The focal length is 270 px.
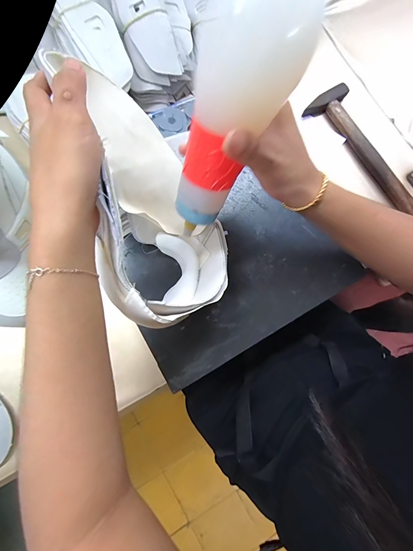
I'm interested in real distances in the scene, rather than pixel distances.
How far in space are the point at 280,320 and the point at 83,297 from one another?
0.251 metres

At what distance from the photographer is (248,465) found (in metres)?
0.366

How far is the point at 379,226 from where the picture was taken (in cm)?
27.7

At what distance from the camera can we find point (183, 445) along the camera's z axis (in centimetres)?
106.4

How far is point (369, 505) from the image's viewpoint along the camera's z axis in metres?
0.156

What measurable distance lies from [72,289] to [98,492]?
0.136 meters

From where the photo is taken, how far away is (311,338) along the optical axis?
441 millimetres

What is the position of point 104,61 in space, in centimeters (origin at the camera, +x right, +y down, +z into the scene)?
(-13.1, -27.5, 34.2)

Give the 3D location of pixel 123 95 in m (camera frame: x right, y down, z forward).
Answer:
(-0.084, -0.182, 0.269)

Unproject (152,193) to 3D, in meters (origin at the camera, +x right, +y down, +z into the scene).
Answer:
(-0.063, -0.095, 0.310)

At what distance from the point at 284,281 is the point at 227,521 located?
45.27 inches

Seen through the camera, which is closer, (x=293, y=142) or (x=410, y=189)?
(x=293, y=142)

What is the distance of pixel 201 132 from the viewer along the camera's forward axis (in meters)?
0.198

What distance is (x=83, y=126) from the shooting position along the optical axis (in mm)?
173

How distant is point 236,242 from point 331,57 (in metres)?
0.380

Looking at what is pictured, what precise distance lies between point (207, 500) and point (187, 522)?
4.00 inches

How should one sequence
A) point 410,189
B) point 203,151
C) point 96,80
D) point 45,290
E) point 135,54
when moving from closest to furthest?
1. point 45,290
2. point 203,151
3. point 96,80
4. point 135,54
5. point 410,189

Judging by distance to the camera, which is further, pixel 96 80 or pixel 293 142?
pixel 96 80

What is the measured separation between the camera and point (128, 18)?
1.192 feet

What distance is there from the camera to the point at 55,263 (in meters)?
0.166

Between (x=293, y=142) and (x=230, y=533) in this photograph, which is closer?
(x=293, y=142)

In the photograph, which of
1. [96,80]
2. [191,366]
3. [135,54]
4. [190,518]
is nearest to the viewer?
[96,80]

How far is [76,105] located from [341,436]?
298 millimetres
